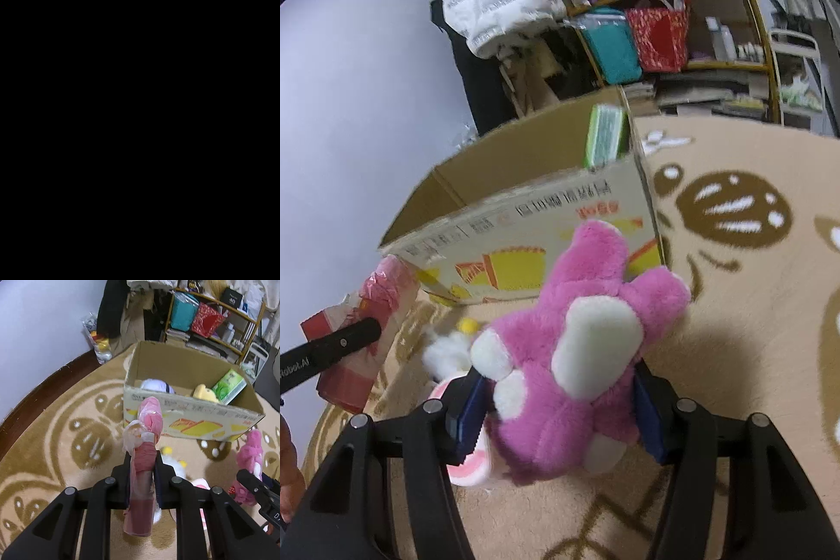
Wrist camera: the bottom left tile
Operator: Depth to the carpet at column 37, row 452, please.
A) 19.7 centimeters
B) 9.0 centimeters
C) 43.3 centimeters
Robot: A
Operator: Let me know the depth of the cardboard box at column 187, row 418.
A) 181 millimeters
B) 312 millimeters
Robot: A
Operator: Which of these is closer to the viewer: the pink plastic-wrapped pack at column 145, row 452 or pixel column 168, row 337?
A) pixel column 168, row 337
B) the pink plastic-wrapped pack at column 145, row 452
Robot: B
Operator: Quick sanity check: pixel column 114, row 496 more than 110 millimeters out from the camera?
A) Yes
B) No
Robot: B
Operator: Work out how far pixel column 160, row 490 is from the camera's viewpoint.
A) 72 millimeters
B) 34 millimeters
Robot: A
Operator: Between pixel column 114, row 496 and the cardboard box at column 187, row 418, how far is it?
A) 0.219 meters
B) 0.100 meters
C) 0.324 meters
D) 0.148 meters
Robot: D
